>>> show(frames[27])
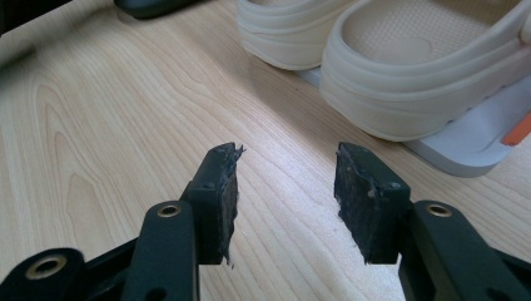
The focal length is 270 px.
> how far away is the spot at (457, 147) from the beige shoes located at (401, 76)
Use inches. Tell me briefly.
Approximately 2.7 in.
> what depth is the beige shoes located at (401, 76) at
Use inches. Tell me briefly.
Approximately 5.2 in.
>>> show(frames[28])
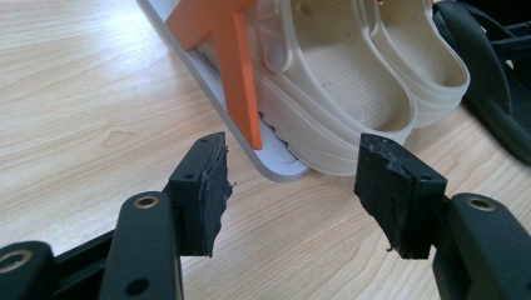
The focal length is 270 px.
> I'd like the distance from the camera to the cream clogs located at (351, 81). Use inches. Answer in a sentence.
The depth is 8.3 in.
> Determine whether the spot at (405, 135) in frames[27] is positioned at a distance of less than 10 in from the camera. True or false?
True.
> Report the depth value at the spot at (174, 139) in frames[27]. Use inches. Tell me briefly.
8.6 in, roughly.
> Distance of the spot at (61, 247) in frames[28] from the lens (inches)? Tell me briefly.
5.7 in.
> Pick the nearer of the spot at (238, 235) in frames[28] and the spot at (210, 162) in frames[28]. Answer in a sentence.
The spot at (210, 162) in frames[28] is closer to the camera.
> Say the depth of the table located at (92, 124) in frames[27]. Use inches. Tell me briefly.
Estimated at 9.6 in.
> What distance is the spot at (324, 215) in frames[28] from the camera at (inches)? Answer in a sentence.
That's 7.8 in.
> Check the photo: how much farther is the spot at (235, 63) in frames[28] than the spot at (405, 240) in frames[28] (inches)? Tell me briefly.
About 3.7 in further away.
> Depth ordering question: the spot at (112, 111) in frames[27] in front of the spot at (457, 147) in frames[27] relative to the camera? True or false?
False.
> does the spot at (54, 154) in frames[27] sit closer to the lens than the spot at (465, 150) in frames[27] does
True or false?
False.
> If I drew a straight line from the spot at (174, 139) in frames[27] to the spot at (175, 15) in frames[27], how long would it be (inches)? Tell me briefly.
7.5 in or so.
